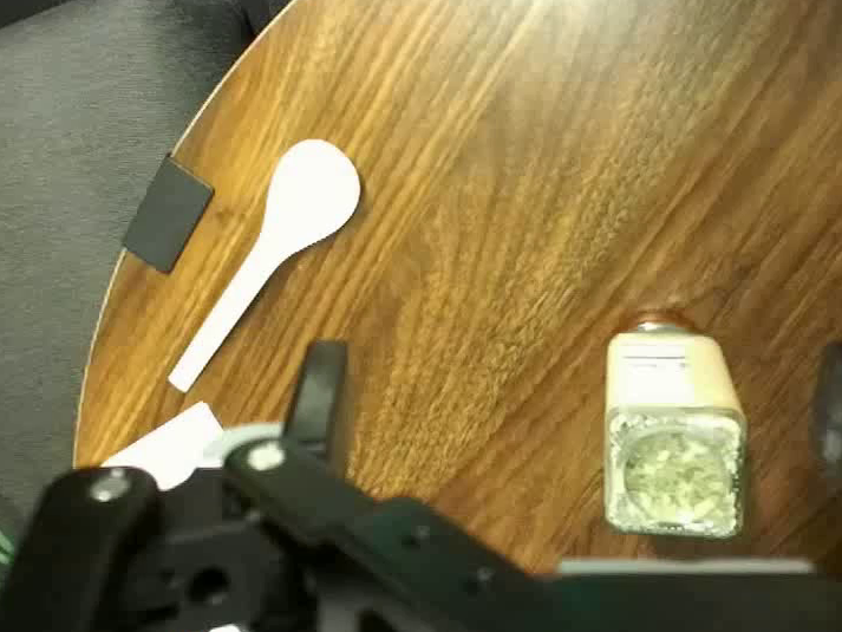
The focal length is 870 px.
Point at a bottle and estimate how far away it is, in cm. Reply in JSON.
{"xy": [676, 423], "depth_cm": 26.6}
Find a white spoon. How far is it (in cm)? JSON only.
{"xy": [313, 183], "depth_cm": 37.0}
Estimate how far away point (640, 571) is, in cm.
9.8
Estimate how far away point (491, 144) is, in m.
0.358
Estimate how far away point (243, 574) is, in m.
0.116
